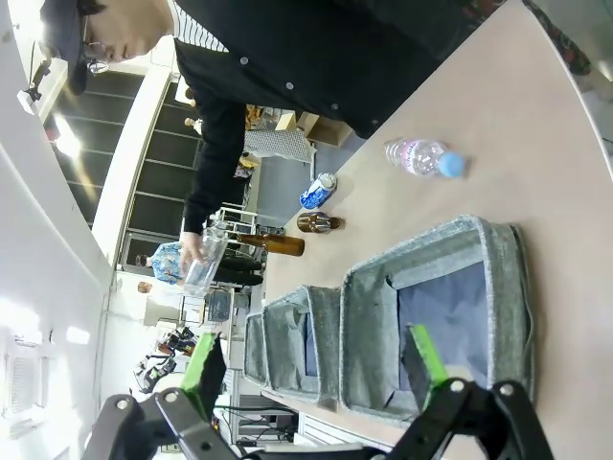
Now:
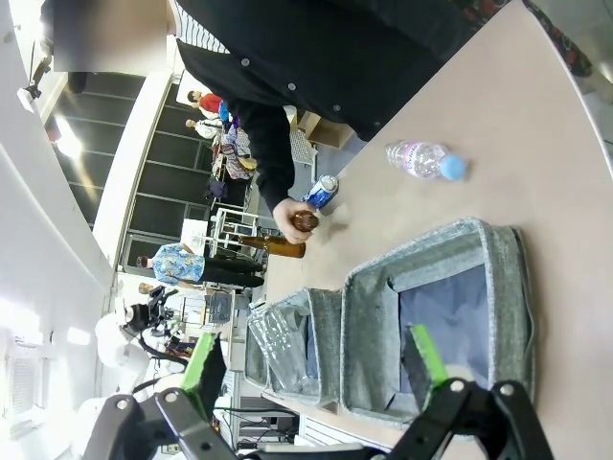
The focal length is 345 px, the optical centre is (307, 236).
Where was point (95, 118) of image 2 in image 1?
[94, 117]
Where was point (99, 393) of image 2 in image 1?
[98, 393]
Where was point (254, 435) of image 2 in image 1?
[253, 433]
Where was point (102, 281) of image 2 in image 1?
[101, 280]
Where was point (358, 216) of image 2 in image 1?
[357, 213]
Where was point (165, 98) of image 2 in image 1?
[164, 96]
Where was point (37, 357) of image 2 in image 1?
[37, 357]
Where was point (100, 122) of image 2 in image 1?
[99, 121]
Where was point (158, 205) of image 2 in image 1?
[157, 204]
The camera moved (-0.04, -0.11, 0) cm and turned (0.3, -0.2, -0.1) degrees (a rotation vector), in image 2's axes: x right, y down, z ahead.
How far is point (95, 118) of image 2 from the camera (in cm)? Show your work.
Same point in image 1: (94, 117)
Lens distortion: too large to triangulate
Depth ≈ 536.3 cm
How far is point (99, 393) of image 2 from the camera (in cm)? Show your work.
Same point in image 1: (98, 393)
Lens distortion: too large to triangulate
Depth ≈ 438.3 cm
